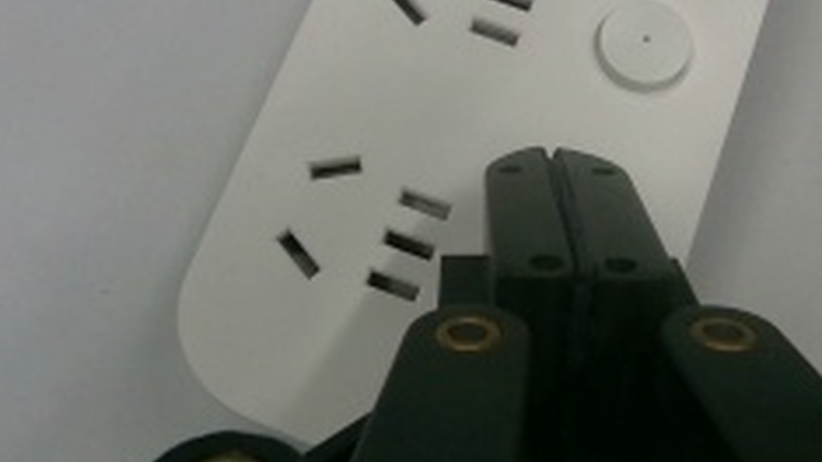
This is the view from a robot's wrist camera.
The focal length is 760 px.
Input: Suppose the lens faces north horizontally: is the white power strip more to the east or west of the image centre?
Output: east
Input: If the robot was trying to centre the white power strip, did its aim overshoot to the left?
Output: yes
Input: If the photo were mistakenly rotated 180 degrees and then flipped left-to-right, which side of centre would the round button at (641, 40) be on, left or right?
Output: right
